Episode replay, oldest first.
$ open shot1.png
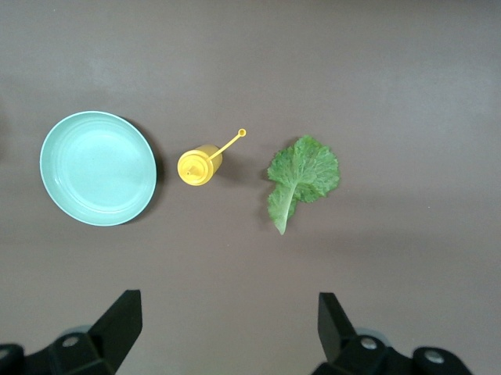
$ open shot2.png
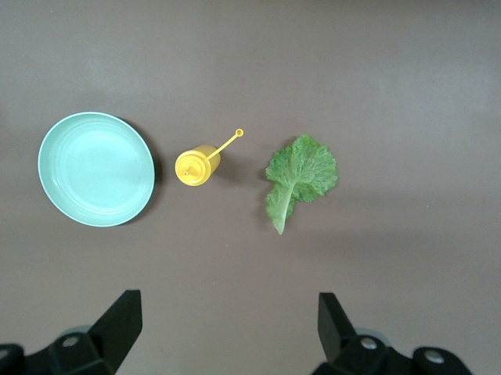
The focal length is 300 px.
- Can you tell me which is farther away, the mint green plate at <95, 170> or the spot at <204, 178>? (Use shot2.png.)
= mint green plate at <95, 170>
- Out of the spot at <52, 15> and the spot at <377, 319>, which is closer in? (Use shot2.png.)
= spot at <52, 15>
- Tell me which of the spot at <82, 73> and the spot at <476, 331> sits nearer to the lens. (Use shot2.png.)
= spot at <82, 73>
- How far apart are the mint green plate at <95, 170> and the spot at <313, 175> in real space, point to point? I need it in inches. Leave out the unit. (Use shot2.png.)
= 15.1
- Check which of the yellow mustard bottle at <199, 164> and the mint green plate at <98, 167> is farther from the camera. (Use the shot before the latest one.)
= mint green plate
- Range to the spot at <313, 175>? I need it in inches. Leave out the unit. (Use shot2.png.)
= 20.8
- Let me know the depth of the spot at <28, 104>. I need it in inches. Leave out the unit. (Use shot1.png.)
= 20.3
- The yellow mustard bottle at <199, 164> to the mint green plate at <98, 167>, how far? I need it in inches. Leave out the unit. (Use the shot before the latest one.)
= 9.9
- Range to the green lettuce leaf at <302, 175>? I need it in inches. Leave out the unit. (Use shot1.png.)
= 20.6
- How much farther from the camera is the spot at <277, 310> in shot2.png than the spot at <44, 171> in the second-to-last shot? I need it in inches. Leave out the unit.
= 3.4
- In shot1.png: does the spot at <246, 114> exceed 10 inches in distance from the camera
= Yes.
